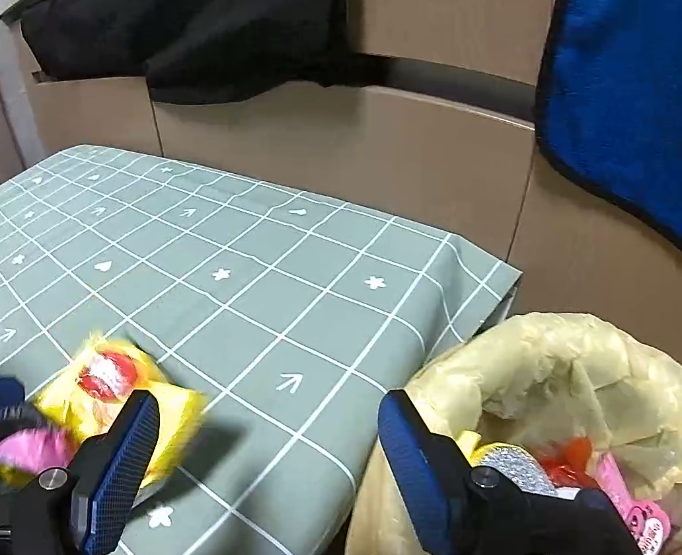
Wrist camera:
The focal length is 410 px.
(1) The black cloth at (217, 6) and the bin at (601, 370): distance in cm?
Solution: roughly 40.0cm
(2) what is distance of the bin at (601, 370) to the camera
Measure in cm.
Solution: roughly 20.6cm
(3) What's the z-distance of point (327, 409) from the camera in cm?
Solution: roughly 20.1cm
